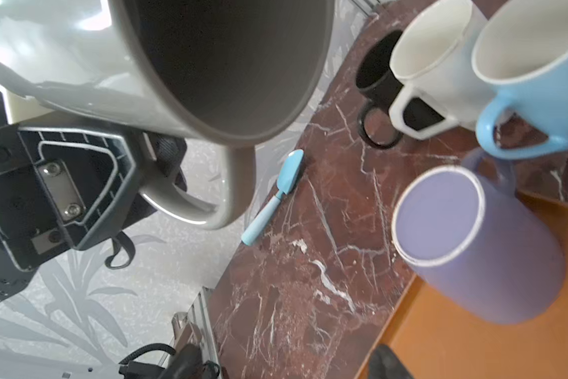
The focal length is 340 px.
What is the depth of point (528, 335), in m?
0.239
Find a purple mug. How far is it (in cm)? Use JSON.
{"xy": [474, 243], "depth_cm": 21.2}
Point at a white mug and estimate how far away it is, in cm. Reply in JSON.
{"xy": [431, 69], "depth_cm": 29.2}
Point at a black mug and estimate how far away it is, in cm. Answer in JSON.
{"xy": [370, 69], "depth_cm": 44.3}
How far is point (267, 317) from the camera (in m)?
0.520
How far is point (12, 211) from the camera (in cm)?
17.0
